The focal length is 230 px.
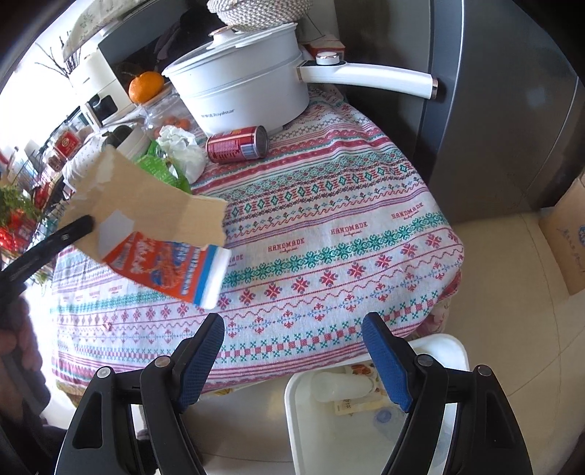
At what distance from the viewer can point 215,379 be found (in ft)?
0.643

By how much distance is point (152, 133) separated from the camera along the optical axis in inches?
15.46

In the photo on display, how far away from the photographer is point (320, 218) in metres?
0.246

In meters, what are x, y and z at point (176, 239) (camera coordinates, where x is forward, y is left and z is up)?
(0.214, 0.124, 0.019)

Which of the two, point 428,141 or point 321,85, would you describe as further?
point 321,85

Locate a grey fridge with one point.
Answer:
(512, 110)

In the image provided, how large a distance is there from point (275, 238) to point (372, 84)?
0.256 meters

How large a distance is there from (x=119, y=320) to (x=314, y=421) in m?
0.314

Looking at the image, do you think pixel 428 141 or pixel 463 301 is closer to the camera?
pixel 428 141

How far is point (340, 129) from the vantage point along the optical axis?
0.983 ft

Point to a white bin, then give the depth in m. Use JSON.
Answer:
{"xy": [296, 413], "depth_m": 0.212}

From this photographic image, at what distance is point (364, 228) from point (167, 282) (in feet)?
0.693

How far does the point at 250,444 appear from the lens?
15.52 inches

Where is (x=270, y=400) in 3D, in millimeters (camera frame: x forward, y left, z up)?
(437, 54, -327)

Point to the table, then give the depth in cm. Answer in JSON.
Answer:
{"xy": [347, 238], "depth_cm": 22.8}

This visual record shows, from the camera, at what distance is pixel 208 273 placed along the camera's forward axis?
20.8cm

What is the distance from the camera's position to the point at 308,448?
0.671ft

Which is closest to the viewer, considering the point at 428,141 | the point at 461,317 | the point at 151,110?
the point at 428,141

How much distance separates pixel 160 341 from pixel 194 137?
0.323 m

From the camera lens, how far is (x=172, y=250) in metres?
0.210
